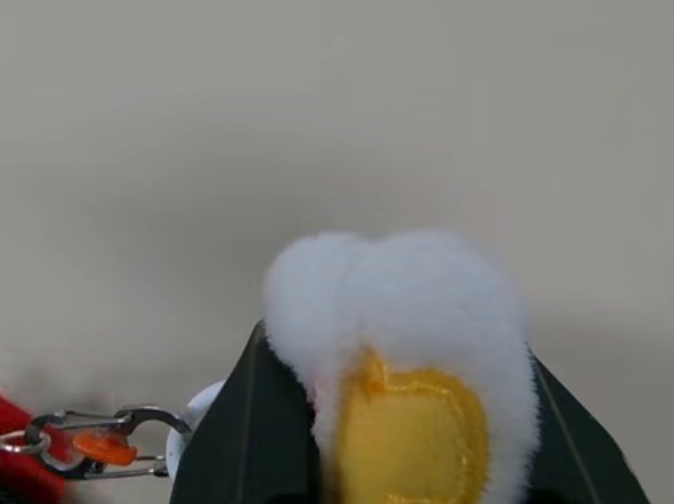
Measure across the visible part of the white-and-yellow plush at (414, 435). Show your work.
True size ≈ 2.3 cm
Edges: (320, 450), (535, 417)
Size in the image = sqrt((535 - 320)^2 + (450 - 417)^2) = 218 px
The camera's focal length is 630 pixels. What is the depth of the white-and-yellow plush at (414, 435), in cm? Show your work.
Depth = focal length * true size / size in the image = 630 * 2.3 / 218 = 6.6 cm
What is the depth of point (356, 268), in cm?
7.4
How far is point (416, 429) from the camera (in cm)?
6.3
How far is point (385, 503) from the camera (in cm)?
6.2
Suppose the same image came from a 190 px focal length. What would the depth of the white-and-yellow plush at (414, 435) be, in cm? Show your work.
Depth = focal length * true size / size in the image = 190 * 2.3 / 218 = 2.0 cm
